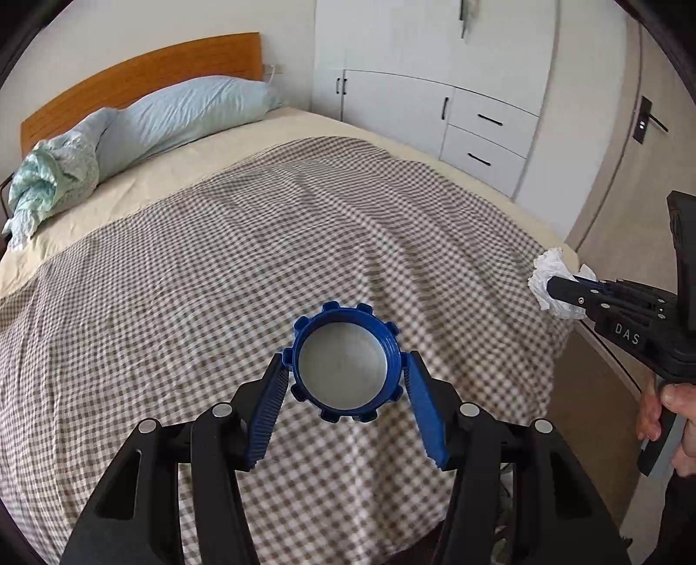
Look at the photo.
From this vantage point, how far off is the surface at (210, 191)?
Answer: roughly 51.1 cm
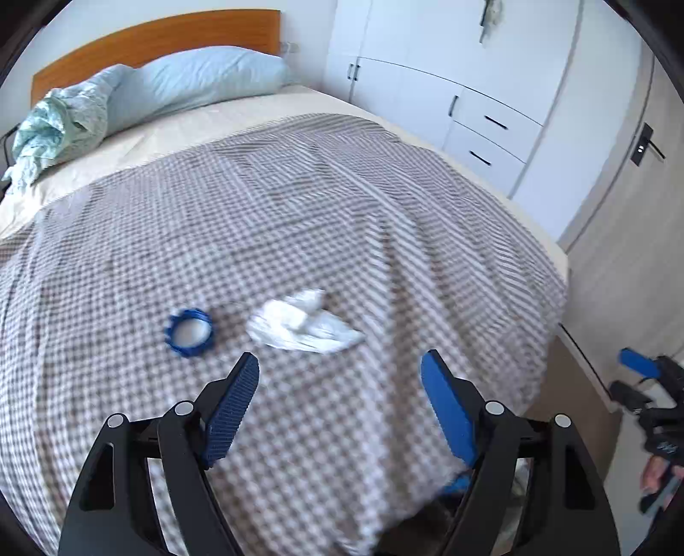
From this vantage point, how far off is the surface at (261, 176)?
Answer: roughly 44.7 cm
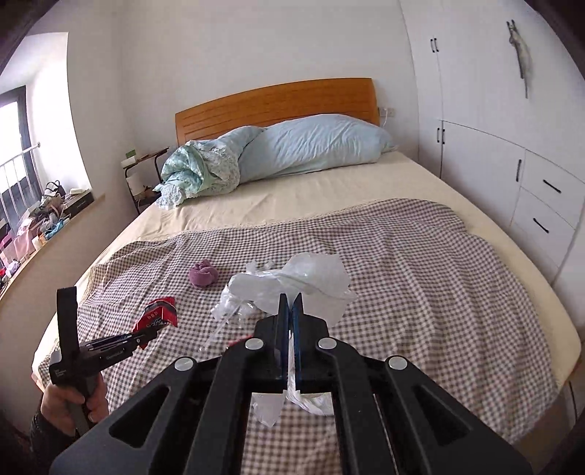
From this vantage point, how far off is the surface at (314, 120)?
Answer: roughly 123.1 cm
